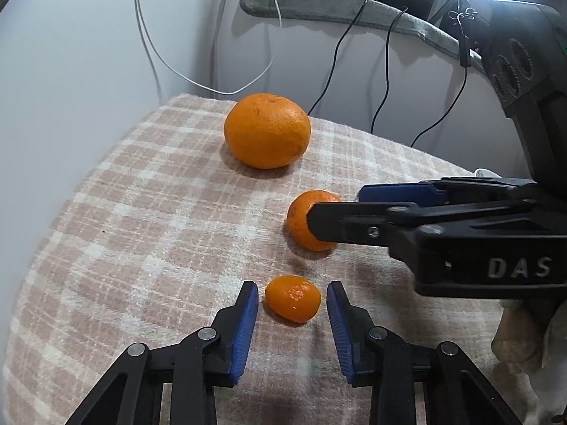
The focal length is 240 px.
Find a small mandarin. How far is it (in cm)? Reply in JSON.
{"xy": [292, 297], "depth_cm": 11.5}
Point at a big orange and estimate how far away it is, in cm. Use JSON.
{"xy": [265, 128], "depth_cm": 16.6}
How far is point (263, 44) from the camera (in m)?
0.35
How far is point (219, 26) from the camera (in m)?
0.32
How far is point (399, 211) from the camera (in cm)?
8.5
